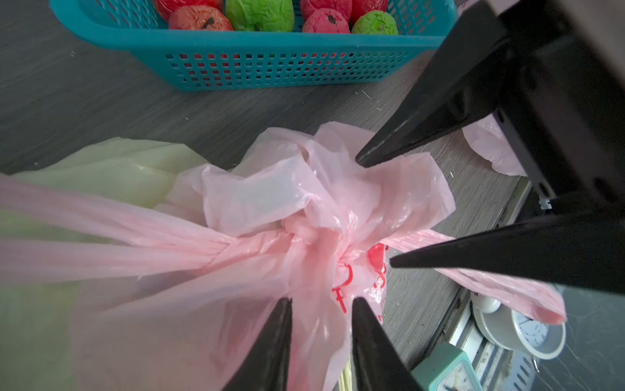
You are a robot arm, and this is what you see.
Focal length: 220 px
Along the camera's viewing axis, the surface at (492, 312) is 0.263 metres out.
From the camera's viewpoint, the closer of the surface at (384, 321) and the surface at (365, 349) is the surface at (365, 349).
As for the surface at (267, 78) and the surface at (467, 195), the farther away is the surface at (467, 195).
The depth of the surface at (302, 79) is 0.263 metres.
